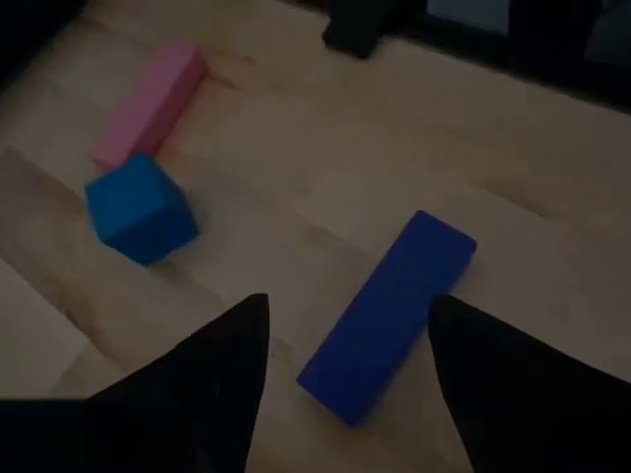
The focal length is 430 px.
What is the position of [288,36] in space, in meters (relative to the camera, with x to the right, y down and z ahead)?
(-0.014, -0.105, 0.223)

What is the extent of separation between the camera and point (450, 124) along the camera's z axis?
181 millimetres

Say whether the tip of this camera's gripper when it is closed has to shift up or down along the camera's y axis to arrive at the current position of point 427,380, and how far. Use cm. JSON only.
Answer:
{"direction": "down", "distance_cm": 3.0}

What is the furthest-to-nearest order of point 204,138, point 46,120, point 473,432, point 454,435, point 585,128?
point 46,120, point 204,138, point 585,128, point 454,435, point 473,432

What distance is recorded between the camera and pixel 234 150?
203mm

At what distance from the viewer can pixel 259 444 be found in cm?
15.1

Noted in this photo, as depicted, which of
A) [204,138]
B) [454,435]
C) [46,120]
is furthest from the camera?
[46,120]

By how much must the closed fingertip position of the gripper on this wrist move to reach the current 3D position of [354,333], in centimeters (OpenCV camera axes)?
(0.2, 1.2, 3.2)

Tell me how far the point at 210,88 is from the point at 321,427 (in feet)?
0.562

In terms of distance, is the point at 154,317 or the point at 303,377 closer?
the point at 303,377

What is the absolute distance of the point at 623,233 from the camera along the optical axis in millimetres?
148

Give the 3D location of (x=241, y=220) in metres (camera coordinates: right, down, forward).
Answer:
(-0.033, -0.007, 0.188)

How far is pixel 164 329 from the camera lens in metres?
0.177

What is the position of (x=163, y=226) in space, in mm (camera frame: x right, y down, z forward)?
(-62, -4, 174)

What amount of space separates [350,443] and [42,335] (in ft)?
0.473

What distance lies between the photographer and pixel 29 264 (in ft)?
0.677

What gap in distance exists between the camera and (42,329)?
0.191m

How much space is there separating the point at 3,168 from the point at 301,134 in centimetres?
17.2

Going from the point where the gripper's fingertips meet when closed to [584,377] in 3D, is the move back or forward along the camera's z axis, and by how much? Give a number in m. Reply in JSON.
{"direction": "back", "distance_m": 0.046}

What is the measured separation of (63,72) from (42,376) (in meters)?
0.178

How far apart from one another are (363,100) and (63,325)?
16.9cm

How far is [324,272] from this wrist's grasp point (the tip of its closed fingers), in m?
0.061

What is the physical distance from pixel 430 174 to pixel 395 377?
0.082m

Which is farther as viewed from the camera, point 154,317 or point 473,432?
point 154,317

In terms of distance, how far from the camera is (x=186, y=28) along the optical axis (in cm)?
24.5

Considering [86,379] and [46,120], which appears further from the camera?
[46,120]

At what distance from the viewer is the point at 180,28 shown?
0.806ft
